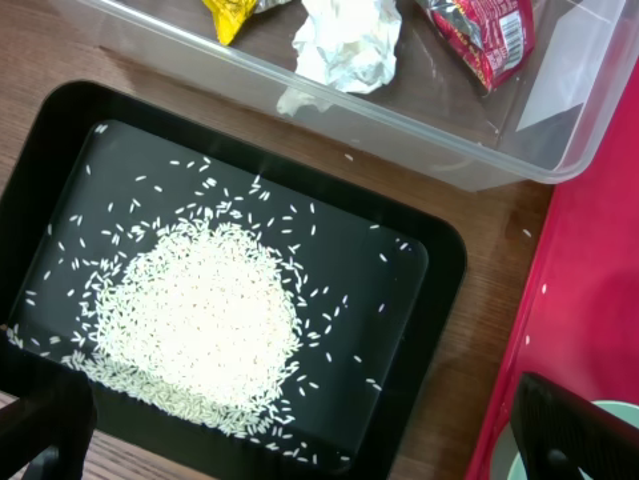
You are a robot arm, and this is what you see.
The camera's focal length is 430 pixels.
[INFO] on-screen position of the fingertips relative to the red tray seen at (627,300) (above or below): Below
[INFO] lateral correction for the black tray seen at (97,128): Left by 0.139 m
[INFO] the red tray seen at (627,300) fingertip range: 0.297 m
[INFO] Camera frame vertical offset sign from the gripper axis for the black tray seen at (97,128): Up
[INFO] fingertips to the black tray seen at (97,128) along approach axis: 0.220 m
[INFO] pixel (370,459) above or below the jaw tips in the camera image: Below
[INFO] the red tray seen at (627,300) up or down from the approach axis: Down
